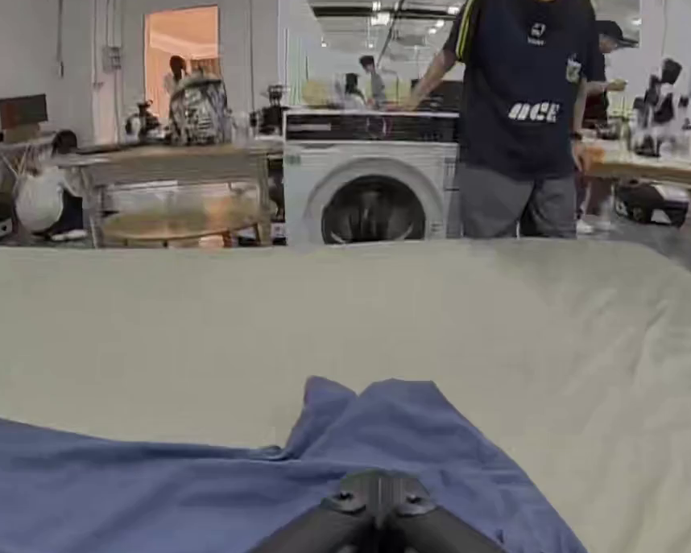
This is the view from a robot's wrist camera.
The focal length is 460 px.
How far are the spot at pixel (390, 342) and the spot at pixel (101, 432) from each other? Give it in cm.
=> about 36.1 cm
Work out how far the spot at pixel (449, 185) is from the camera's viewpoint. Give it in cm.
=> about 143.7 cm
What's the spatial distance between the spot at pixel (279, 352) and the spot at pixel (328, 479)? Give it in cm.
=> about 23.6 cm
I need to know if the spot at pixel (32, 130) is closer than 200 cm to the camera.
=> no
